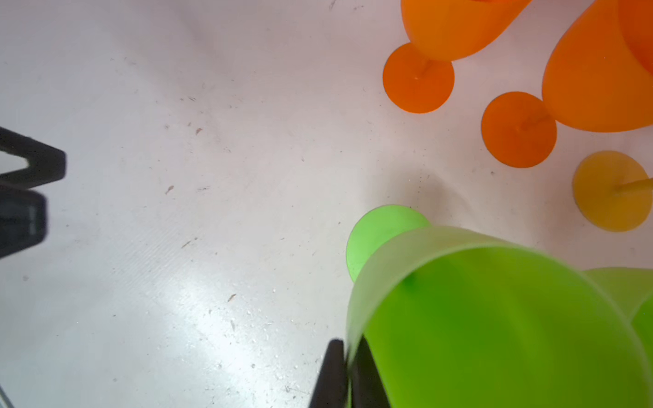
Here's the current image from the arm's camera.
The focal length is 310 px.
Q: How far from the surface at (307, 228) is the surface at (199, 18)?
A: 25.4 centimeters
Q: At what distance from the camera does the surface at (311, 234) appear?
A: 31.5 centimeters
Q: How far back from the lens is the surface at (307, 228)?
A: 31.6 centimeters
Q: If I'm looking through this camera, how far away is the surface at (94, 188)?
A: 33.9 centimeters
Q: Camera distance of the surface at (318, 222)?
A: 31.6 centimeters
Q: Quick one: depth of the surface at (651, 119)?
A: 16.3 centimeters
